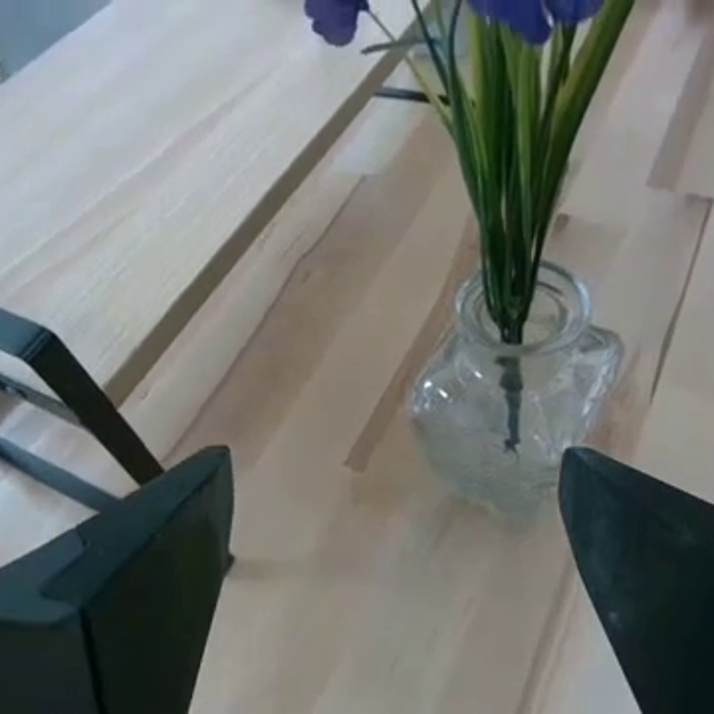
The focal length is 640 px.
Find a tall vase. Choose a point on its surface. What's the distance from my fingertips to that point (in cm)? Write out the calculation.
Where the fingertips would meet: at (400, 475), depth ≈ 11.0 cm
Tall vase: at (504, 397), depth ≈ 23.0 cm
Ahead = object depth − fingertip depth = 23.0 − 11.0 = 12.0 cm
Right of the fingertips ≈ 4.9 cm
Down from the fingertips ≈ -0.7 cm
Straight-line distance = √(ahead² + right² + down²) = √(12.0² + 4.9² + (-0.7)²) = 13.0 cm
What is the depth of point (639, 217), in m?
0.408
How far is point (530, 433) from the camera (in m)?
0.230
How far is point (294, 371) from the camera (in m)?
0.379
